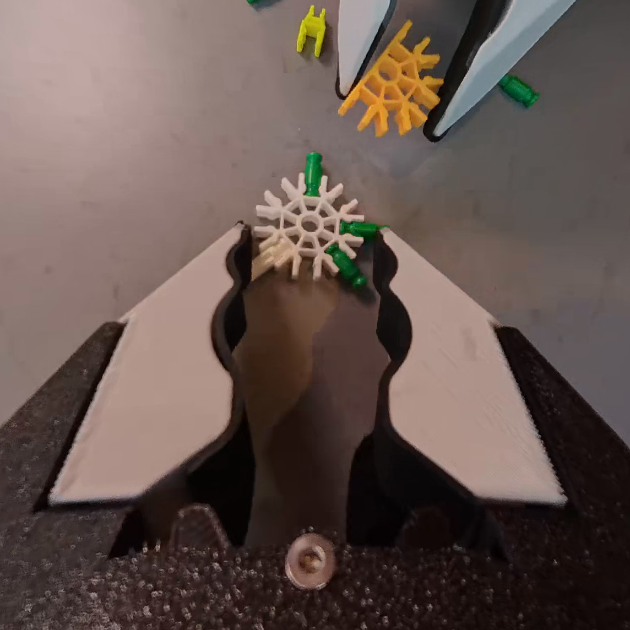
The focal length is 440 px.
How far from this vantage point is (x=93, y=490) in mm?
66

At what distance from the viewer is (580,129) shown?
175mm

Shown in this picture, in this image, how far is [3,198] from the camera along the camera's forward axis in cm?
14.6

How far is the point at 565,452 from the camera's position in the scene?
0.071 meters

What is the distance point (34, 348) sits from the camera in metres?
0.140

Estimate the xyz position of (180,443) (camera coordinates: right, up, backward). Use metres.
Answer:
(-0.021, -0.020, -0.072)

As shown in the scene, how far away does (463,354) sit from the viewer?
0.088 meters

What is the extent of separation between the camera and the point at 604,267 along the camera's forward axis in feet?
0.543

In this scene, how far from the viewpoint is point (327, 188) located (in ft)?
0.521

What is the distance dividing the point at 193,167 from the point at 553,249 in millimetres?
137

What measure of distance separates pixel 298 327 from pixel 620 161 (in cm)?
14.8

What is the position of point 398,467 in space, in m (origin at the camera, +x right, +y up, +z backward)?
(0.014, -0.024, -0.074)

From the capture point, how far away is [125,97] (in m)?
0.156

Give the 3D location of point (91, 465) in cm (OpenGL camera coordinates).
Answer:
(-3.3, -2.2, -6.9)
